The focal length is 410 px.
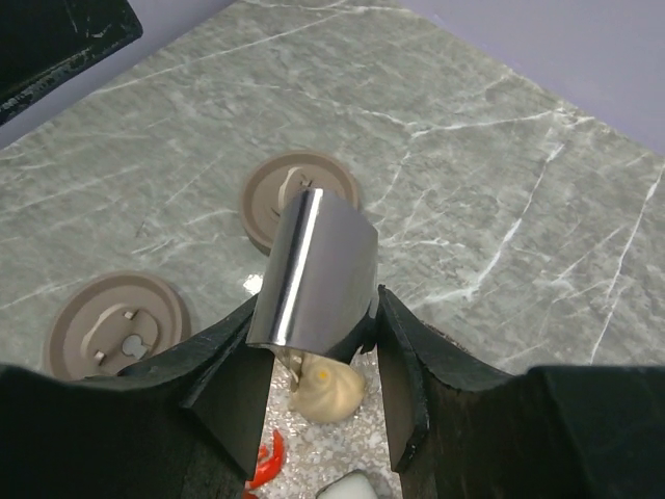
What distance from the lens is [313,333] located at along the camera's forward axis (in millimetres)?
104

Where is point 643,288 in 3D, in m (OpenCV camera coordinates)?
(0.276, 0.037, 0.367)

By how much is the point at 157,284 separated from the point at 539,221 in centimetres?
36.2

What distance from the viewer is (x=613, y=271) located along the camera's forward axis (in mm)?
373

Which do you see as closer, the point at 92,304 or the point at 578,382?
the point at 578,382

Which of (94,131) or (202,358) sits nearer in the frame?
(202,358)

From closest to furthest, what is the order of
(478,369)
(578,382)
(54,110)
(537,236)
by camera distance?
(578,382), (478,369), (537,236), (54,110)

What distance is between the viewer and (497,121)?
0.45 meters

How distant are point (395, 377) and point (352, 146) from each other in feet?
1.22

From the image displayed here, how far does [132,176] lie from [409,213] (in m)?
0.29

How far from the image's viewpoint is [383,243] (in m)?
0.39

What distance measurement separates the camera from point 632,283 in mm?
369

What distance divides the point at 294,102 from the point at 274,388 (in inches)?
12.28

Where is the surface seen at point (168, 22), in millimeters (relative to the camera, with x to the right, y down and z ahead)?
(-223, -293, 527)

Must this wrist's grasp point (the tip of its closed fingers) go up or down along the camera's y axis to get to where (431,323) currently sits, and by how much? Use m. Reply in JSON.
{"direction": "down", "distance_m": 0.048}

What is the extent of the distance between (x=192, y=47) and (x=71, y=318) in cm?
35.4

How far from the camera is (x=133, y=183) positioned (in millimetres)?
425

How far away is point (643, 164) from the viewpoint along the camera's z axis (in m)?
0.42

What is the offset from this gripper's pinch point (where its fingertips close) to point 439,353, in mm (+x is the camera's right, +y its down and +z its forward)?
(26, 4, -63)

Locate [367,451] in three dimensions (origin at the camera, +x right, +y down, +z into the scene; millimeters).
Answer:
(20, 154, 307)

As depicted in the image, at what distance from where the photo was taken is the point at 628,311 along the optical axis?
1.174 ft

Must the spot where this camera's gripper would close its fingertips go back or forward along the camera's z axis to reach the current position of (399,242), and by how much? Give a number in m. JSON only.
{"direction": "forward", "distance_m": 0.241}

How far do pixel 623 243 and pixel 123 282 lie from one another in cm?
46.6

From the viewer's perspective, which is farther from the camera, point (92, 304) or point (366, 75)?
point (366, 75)

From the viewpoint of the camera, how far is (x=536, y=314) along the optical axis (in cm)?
35.9

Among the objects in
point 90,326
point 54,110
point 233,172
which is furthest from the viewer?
point 54,110

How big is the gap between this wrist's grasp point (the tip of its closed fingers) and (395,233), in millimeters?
254
